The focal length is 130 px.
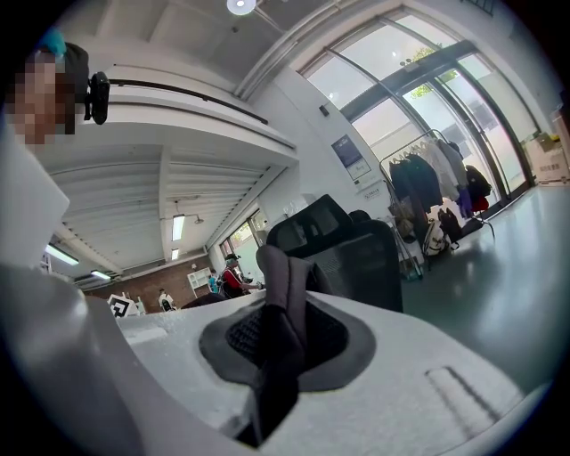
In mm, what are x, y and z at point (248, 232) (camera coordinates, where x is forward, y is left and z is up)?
(4021, 1208, -275)

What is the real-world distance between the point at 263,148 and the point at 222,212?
249.7cm

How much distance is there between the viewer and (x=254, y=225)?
3854mm

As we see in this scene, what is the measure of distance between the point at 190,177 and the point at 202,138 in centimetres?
98.2

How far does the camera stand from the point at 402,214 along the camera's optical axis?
1.402 metres

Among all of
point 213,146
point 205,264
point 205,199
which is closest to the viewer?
point 213,146

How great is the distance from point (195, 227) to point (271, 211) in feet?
7.980

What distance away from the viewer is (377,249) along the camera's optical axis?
0.364m

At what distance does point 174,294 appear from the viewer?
12.514 ft

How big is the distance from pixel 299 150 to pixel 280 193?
925mm

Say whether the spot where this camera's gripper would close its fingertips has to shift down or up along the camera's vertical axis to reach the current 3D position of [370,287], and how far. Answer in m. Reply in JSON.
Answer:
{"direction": "down", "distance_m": 0.144}

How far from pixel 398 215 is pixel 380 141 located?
1.231m

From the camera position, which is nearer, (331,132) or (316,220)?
(316,220)

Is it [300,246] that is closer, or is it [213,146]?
[300,246]

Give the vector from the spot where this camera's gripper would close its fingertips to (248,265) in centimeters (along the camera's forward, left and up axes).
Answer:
(405.7, 124.2, -130.2)

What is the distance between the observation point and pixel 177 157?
54.35 inches

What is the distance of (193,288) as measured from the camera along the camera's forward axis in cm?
412.8

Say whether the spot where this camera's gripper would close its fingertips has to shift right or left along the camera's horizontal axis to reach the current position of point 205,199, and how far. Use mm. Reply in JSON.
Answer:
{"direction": "left", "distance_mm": 1744}

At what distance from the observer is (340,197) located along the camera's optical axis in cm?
198.6

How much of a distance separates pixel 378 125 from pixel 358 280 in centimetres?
253.0

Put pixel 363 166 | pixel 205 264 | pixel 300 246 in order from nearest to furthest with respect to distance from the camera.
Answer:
pixel 300 246 < pixel 363 166 < pixel 205 264

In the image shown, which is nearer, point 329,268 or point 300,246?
point 329,268

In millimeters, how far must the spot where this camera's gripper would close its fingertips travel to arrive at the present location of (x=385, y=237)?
386

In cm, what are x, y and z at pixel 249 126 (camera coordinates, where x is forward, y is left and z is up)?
(153.9, 50.5, 130.6)

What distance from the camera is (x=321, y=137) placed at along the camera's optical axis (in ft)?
6.582

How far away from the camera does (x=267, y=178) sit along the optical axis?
8.978ft

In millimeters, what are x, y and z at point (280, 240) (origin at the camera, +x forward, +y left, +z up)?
(567, 32, -72)
